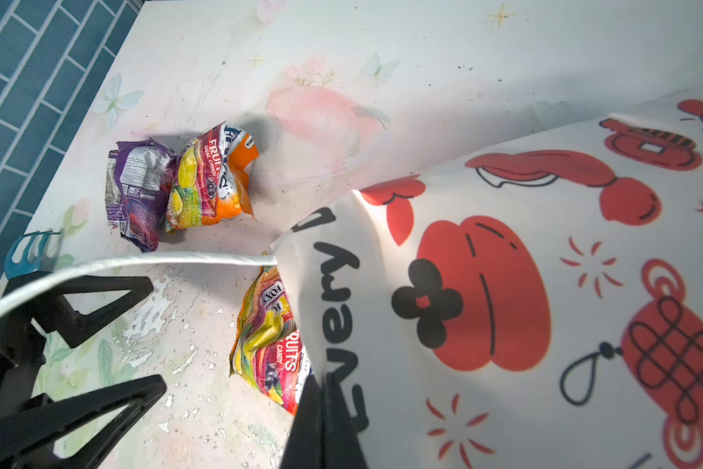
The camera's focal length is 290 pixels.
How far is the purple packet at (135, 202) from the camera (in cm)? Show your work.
Physical span ≈ 12.6 cm
Edge pixels: (129, 240), (145, 140)
Span in the image = √((145 - 129)² + (240 - 140)²) = 101 px
Distance from the camera = focal length × physical span / span in the image = 290 × 12.6 / 101 = 36.2 cm
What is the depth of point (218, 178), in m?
0.34
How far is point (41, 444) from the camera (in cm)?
14.1
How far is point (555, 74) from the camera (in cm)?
31.0
